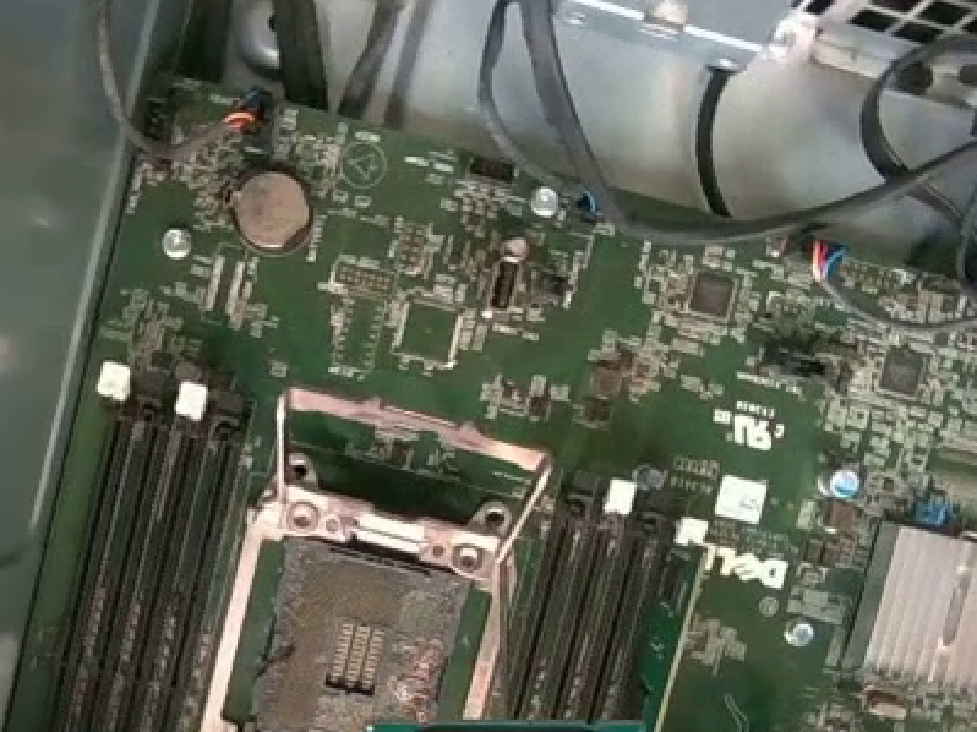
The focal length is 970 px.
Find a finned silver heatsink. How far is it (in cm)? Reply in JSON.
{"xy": [946, 603], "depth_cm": 26.9}
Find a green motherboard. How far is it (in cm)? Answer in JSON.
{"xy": [804, 439], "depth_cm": 27.6}
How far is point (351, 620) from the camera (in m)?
0.271
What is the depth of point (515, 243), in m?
0.258
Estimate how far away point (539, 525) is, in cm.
27.5
